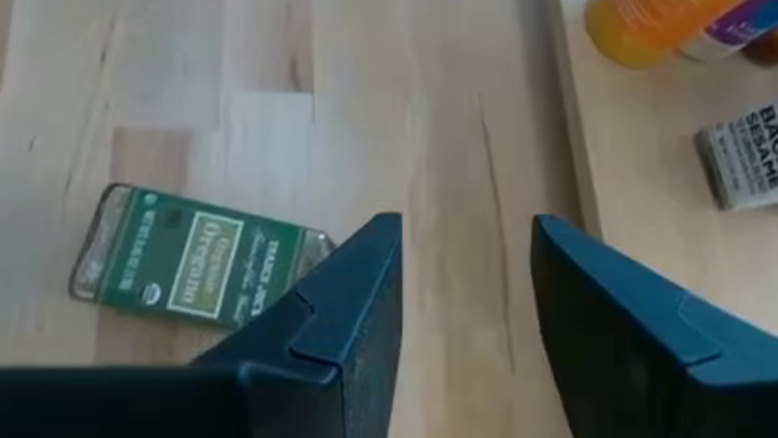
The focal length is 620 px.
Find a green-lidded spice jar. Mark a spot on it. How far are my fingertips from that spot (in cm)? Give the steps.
Where the fingertips would meet: pixel (473, 239), depth ≈ 10.9 cm
Green-lidded spice jar: pixel (185, 260), depth ≈ 21.3 cm
Ahead = object depth - fingertip depth = 21.3 - 10.9 = 10.4 cm
Right of the fingertips ≈ -9.0 cm
Down from the fingertips ≈ 2.5 cm
Straight-line distance = √(ahead² + right² + down²) = √(10.4² + (-9.0)² + 2.5²) = 14.0 cm
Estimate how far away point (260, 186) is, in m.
0.274
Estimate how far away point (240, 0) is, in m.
0.301
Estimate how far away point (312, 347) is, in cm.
6.2
